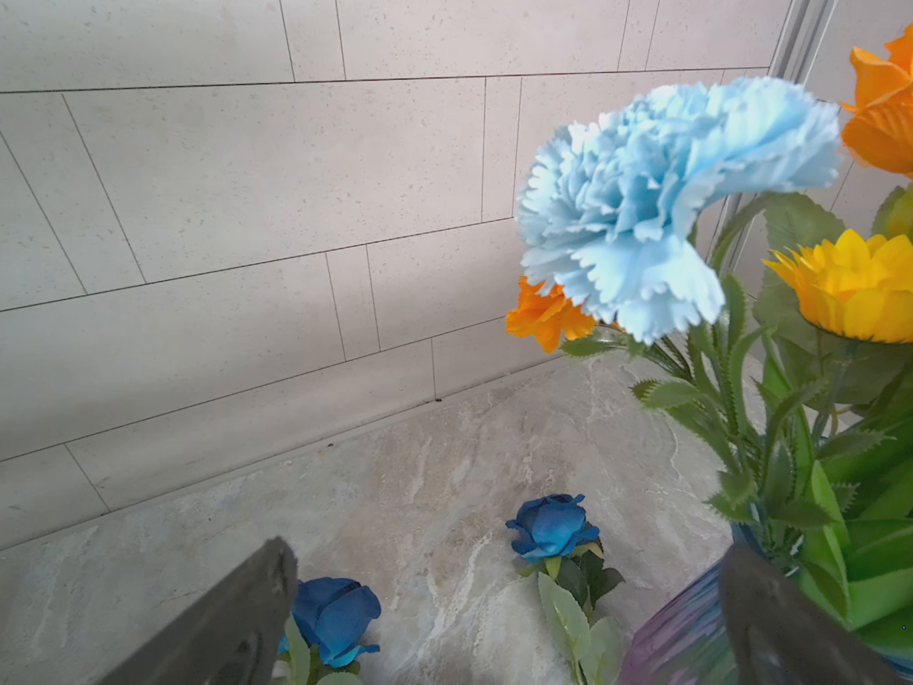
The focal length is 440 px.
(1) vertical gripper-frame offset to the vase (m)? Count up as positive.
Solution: -0.194
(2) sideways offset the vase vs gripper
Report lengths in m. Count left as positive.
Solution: -0.097
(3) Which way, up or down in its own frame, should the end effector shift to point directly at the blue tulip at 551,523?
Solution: down
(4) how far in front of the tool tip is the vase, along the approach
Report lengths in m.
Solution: 0.078
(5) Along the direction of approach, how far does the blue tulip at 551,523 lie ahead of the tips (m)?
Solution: 0.177
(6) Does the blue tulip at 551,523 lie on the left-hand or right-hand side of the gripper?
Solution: right
